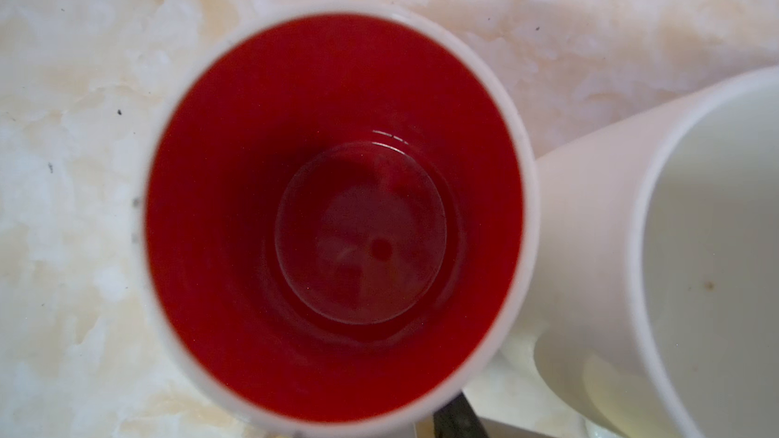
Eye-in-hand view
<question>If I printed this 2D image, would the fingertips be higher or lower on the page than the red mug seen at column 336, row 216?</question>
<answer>The fingertips are lower in the 2D image.</answer>
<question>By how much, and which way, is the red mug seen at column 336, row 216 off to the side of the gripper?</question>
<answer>I'd say 19 millimeters to the left.</answer>
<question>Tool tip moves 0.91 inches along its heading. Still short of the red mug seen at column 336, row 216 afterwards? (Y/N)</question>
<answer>Y</answer>
